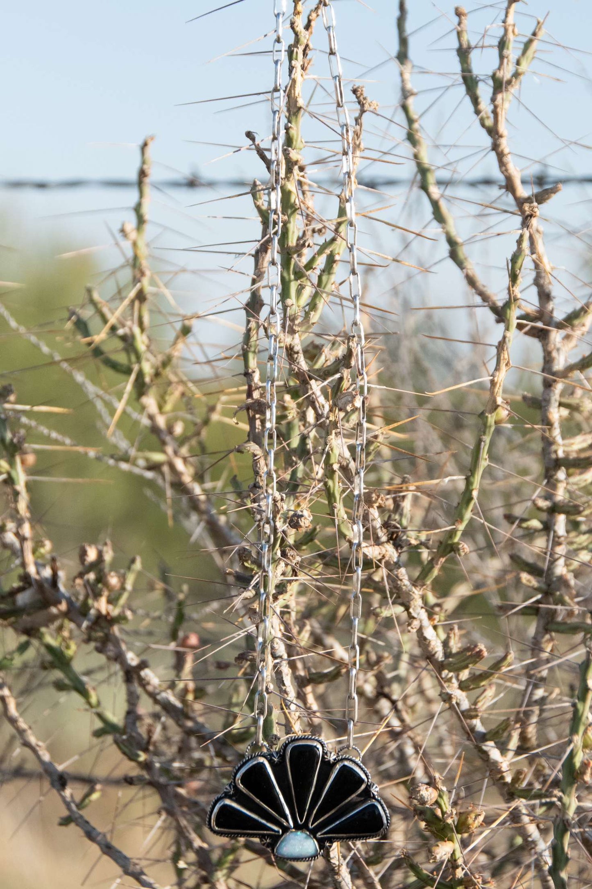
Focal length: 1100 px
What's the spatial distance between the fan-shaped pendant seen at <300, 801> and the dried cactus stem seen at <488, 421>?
13.7 centimetres
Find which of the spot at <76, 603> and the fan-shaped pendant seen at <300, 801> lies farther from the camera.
the spot at <76, 603>
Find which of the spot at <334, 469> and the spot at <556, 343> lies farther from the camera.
the spot at <556, 343>
